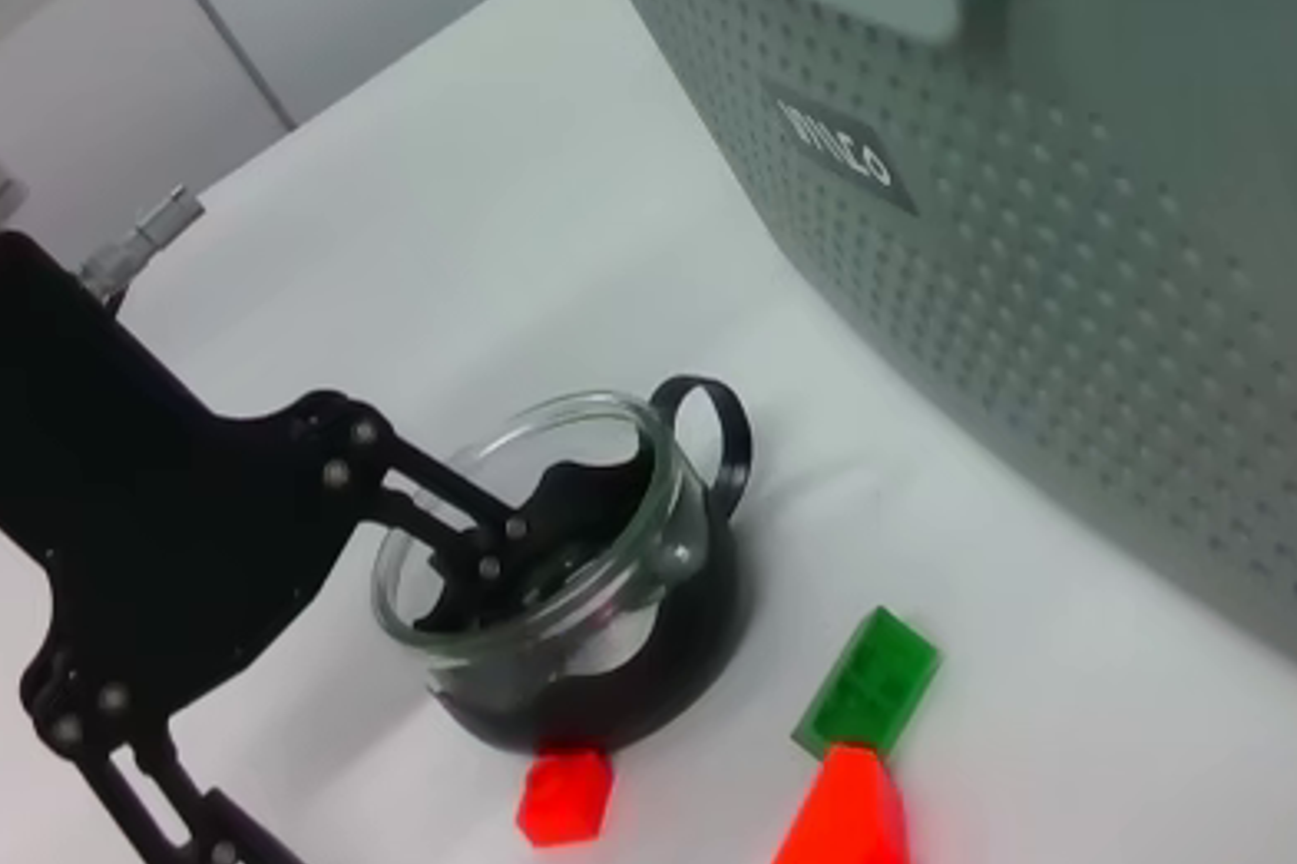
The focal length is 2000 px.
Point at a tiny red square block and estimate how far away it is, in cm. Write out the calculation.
Position in the image: (564, 796)
Opposite edges: (565, 749), (565, 845)
Size in pixels = 845 - 749 = 96 px
Actual size ≈ 2.0 cm
Depth = focal length · actual size / size in pixels = 2000 · 2.0 / 96 = 41.7 cm
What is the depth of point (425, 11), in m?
0.893
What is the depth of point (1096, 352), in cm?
34.5
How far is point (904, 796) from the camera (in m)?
0.395
